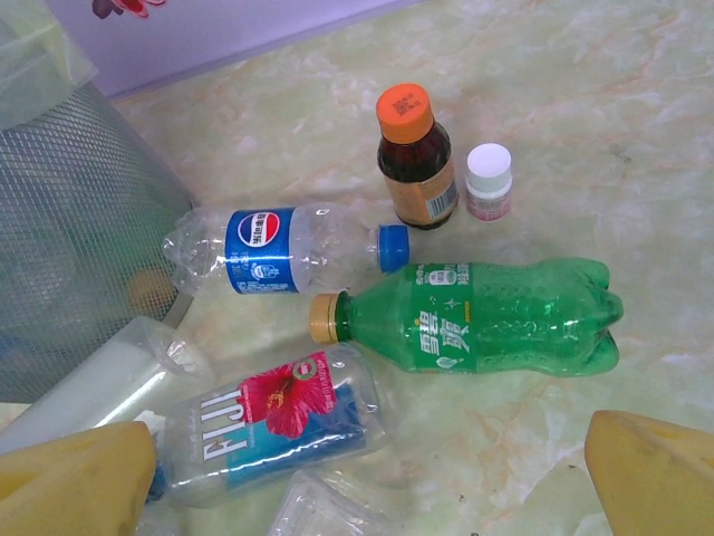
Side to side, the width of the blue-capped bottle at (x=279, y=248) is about 2.1 in.
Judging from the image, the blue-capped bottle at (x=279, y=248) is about 6.1 in long.
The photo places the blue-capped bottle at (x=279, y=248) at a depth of 10.3 in.
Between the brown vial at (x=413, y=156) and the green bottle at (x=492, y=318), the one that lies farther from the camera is the brown vial.
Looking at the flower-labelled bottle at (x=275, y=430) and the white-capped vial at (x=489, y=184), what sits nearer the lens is the flower-labelled bottle.
